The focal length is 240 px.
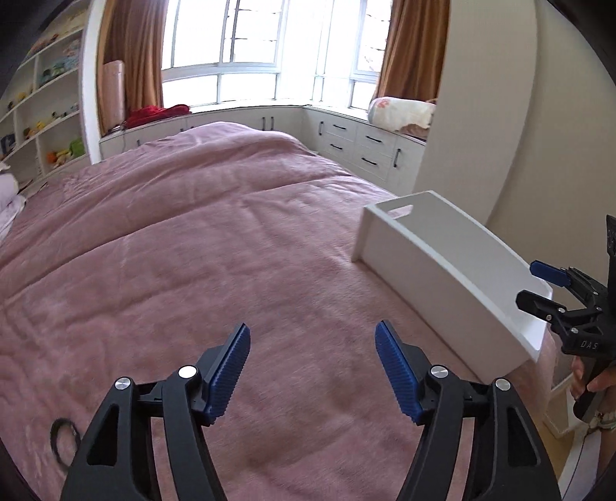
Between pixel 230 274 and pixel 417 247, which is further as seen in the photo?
pixel 230 274

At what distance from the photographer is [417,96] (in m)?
1.410

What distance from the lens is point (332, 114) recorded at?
1587 mm

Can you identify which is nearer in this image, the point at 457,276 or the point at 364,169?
the point at 457,276

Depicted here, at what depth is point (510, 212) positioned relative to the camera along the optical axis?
2.367ft

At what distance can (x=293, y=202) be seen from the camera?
1.590 feet

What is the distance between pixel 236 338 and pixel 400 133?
151.4 cm

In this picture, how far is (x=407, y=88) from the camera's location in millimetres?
1406

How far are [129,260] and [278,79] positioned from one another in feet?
8.749

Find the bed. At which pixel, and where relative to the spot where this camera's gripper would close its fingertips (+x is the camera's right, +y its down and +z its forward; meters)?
[231, 251], offset (-0.126, -0.059, 0.233)

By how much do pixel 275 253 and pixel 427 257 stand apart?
0.728 ft

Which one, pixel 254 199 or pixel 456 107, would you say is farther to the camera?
pixel 456 107

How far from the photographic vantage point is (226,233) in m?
0.396

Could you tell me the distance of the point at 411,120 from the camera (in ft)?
3.584

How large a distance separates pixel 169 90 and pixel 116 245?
2.167 metres

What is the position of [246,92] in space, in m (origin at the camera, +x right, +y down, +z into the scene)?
(-0.678, -1.852, 1.957)

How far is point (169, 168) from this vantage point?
53.2 cm

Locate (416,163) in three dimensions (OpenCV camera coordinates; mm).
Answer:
(634, -612, 1217)
